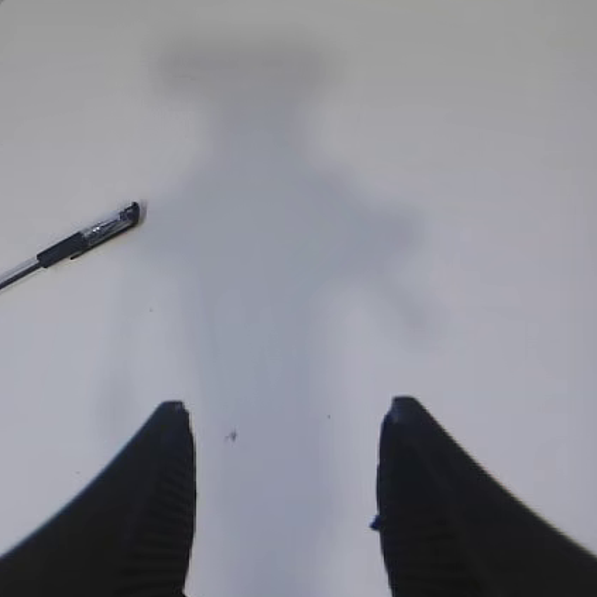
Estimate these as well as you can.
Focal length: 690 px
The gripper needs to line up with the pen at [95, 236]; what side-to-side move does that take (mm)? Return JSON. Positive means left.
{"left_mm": 107}
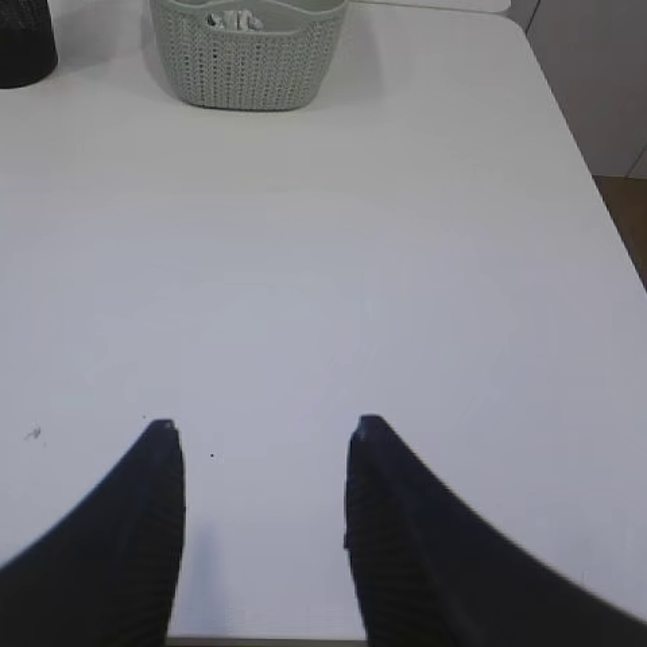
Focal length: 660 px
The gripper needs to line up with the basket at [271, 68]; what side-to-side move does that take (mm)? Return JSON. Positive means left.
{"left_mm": -15}
